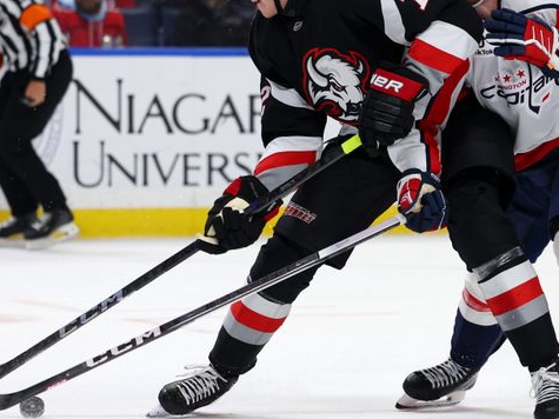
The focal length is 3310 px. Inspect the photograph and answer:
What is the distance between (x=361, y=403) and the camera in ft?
23.8

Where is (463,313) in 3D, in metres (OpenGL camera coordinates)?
(0.41, -0.23, -7.30)

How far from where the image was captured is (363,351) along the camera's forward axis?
28.8 ft

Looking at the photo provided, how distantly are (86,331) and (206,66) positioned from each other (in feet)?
21.6

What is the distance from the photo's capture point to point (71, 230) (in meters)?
15.2

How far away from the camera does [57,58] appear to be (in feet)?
49.4

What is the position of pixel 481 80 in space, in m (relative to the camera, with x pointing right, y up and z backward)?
(0.42, 0.26, -6.78)

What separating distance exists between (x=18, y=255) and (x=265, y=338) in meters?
7.55

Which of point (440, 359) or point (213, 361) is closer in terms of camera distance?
point (213, 361)

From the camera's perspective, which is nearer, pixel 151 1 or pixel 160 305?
pixel 160 305

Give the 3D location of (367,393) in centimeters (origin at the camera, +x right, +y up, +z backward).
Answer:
(20, -42, -751)

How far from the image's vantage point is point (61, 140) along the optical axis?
1582cm

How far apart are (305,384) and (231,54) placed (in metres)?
8.54

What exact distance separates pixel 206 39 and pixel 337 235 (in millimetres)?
9643

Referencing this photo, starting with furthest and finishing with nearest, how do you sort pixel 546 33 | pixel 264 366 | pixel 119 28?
1. pixel 119 28
2. pixel 264 366
3. pixel 546 33

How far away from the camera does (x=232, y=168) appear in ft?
52.9

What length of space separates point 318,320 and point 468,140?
3.42 metres

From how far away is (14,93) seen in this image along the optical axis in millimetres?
15018

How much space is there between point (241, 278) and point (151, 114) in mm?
3692

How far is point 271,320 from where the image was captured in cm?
694

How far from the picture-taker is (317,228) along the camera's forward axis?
677 cm

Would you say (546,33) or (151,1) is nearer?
(546,33)

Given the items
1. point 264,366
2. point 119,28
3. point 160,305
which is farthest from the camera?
point 119,28
